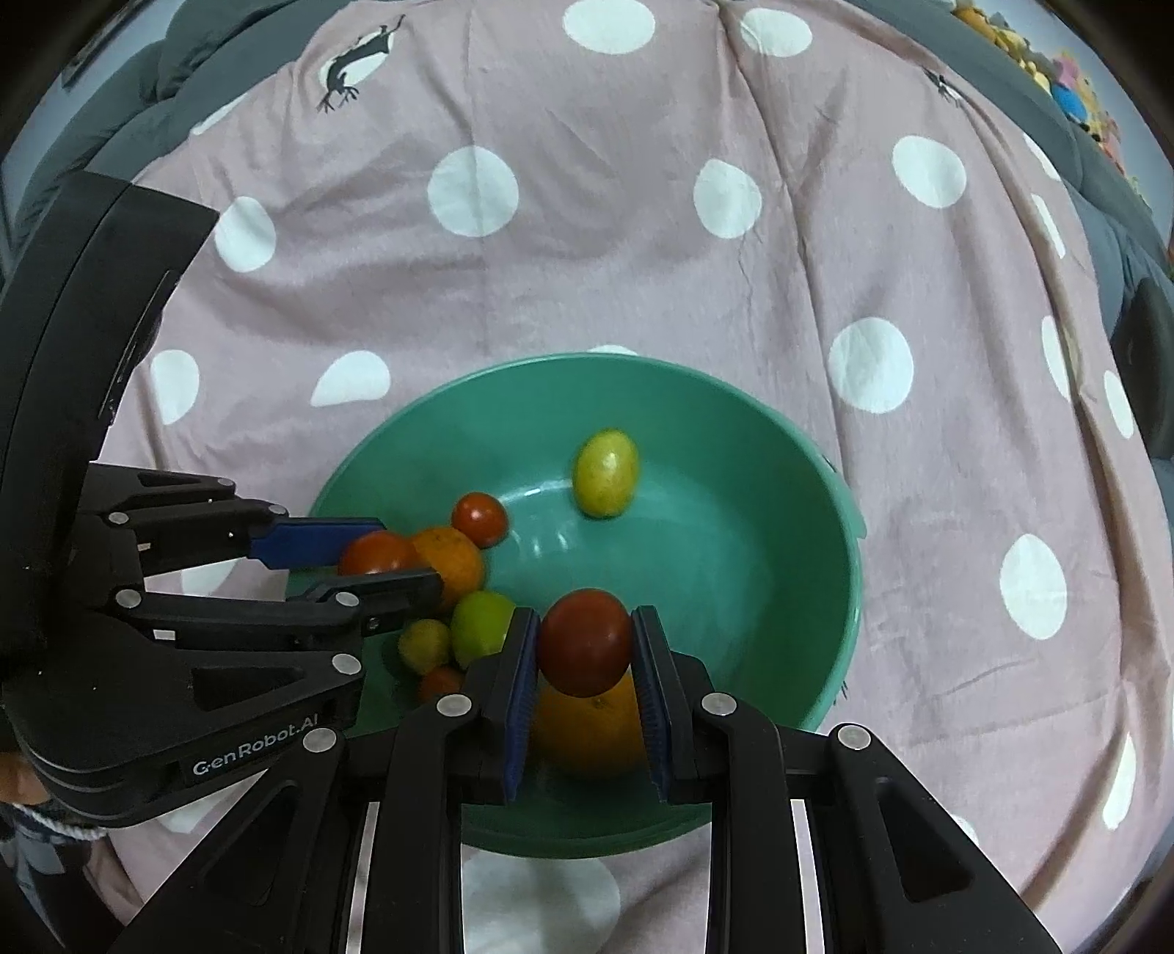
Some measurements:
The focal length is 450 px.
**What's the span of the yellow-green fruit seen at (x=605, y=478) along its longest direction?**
4.6 cm, roughly.

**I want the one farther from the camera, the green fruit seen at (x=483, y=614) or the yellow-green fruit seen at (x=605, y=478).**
Probably the yellow-green fruit.

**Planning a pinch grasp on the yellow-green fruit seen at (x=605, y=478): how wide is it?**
Best guess: 3.3 cm.

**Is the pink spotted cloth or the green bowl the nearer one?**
That's the green bowl.

